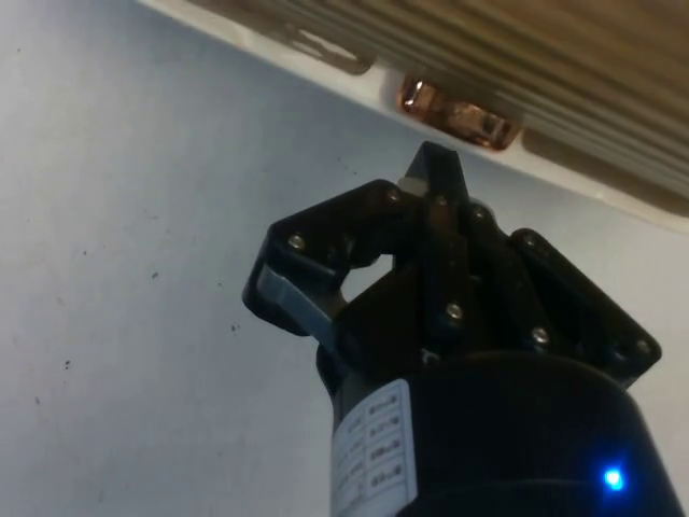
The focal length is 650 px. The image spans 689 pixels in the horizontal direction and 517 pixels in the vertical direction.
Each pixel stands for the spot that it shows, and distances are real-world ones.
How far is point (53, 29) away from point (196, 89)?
0.074 meters

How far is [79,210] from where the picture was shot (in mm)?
369

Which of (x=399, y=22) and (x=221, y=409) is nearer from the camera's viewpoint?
(x=399, y=22)

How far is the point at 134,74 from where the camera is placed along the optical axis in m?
0.345

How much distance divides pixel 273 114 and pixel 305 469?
0.250 m

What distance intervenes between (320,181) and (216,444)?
0.641ft

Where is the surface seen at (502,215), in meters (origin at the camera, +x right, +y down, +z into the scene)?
(0.097, -0.034, 0.409)

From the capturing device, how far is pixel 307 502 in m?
0.479

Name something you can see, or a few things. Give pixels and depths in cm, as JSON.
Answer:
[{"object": "handle", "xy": [458, 113], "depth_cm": 23.5}]

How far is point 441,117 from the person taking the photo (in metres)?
0.235

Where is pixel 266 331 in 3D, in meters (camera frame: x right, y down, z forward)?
(-0.051, 0.039, 0.417)

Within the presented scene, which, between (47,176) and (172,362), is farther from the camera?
(172,362)

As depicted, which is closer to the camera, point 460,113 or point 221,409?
point 460,113

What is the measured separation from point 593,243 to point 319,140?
0.630ft

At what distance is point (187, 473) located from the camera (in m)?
0.452

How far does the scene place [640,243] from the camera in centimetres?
43.1

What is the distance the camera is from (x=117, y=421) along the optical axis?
1.400 feet

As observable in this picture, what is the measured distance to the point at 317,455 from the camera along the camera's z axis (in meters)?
0.463
